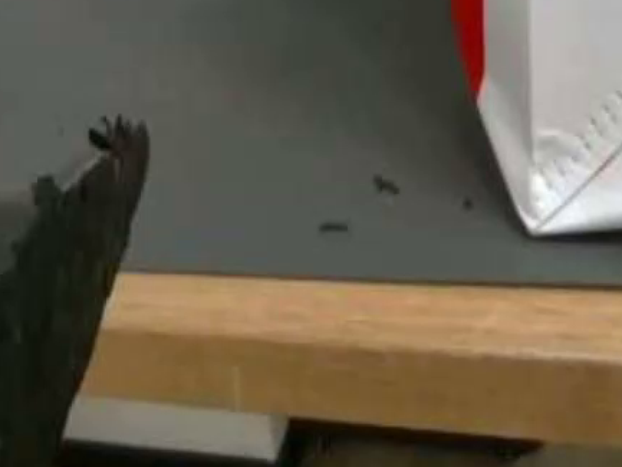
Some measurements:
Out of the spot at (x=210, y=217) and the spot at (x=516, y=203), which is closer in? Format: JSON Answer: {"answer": "spot at (x=516, y=203)"}
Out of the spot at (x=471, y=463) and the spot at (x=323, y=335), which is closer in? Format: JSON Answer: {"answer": "spot at (x=323, y=335)"}
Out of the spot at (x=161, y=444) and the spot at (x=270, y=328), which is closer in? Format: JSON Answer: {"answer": "spot at (x=270, y=328)"}
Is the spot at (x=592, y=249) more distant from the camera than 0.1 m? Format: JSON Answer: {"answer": true}
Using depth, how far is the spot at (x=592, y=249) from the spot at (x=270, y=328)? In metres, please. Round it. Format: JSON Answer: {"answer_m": 0.11}
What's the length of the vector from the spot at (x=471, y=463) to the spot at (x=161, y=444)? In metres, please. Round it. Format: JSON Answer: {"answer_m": 0.55}
